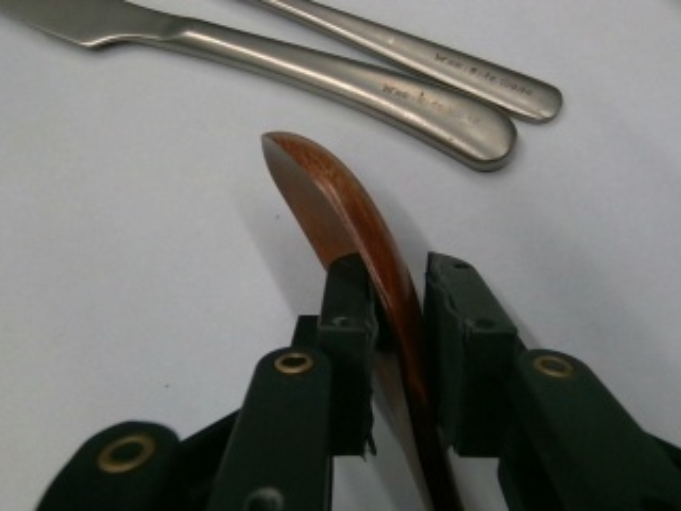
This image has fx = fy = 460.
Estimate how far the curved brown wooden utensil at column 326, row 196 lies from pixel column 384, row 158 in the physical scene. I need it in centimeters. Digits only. 4.6
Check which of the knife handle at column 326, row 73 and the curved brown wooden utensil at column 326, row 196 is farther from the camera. knife handle
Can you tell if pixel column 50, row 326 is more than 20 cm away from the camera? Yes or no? No
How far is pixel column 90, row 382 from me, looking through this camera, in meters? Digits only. 0.117
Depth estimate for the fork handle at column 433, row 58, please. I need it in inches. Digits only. 5.3
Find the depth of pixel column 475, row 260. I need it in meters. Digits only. 0.115
